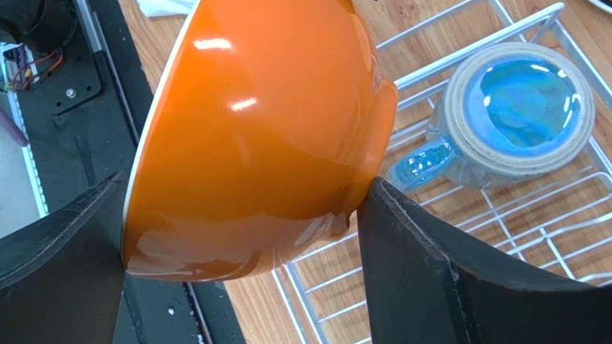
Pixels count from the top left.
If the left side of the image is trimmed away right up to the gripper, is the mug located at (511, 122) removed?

no

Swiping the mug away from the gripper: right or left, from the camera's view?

right

